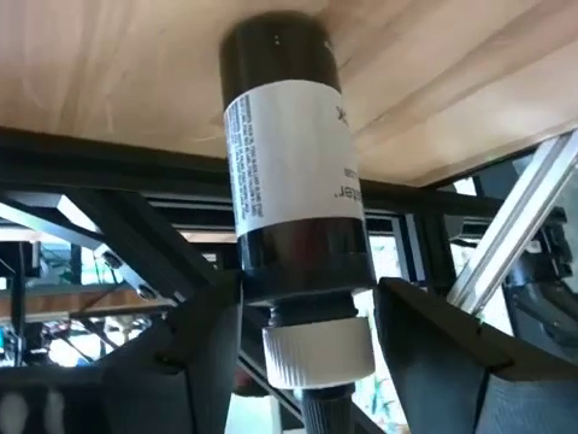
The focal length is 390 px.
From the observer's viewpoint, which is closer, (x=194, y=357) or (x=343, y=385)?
(x=194, y=357)

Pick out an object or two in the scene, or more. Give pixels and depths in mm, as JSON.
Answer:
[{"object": "dark food coloring bottle", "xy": [292, 157], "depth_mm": 95}, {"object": "pale cap", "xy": [319, 352], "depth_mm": 90}]

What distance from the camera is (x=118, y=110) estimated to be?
127mm

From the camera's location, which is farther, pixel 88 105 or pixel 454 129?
pixel 454 129

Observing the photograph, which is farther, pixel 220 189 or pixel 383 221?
pixel 383 221

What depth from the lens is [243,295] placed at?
100 millimetres

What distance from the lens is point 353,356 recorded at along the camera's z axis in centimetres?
9.2

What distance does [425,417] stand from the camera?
7.9cm

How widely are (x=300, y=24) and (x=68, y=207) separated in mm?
99

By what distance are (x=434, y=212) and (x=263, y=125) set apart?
20.0 cm

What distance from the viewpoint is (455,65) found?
0.128m

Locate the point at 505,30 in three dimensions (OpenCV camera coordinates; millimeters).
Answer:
(63, -54, 115)

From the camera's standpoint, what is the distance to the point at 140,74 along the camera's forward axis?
11.1 centimetres

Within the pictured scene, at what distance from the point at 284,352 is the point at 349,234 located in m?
0.032

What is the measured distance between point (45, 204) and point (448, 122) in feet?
0.525

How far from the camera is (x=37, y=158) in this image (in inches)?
5.12

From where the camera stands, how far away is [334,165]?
9.8 cm

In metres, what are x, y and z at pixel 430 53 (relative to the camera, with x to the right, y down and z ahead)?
(0.043, -0.050, 0.120)
